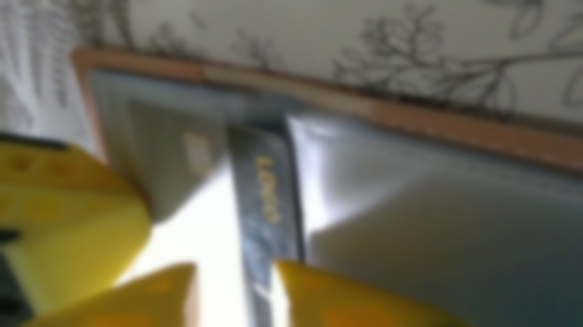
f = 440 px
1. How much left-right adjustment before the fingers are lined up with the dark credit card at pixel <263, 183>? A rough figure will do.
That's 6 mm to the right.
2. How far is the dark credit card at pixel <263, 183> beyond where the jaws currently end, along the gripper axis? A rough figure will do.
13 mm along the approach axis.
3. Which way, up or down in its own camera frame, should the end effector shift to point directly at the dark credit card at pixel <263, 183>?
Shift up, then it points at the dark credit card at pixel <263, 183>.
